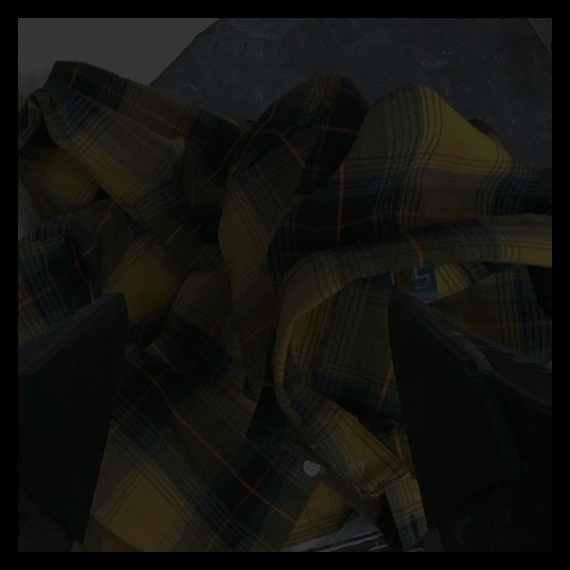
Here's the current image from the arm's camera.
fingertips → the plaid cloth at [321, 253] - 9.3 centimeters
